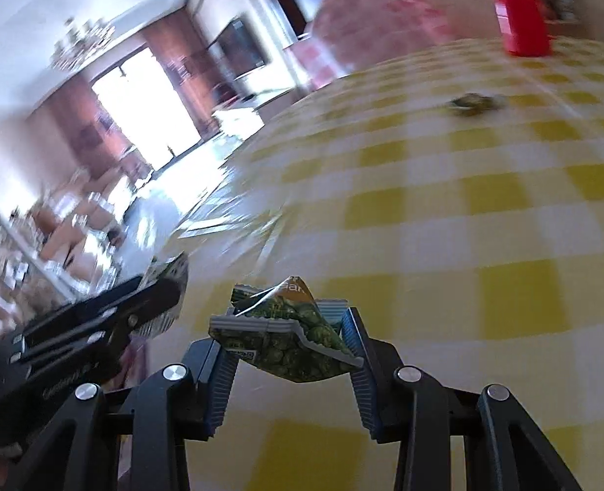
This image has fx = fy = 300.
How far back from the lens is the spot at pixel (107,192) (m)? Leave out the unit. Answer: 3.480
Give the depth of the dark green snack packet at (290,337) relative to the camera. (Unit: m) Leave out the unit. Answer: 0.094
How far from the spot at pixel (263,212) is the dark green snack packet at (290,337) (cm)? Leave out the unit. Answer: 27.2
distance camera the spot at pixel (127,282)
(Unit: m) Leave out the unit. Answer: 0.180
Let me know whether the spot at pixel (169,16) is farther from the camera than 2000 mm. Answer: Yes.
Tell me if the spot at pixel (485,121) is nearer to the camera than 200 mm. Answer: No.
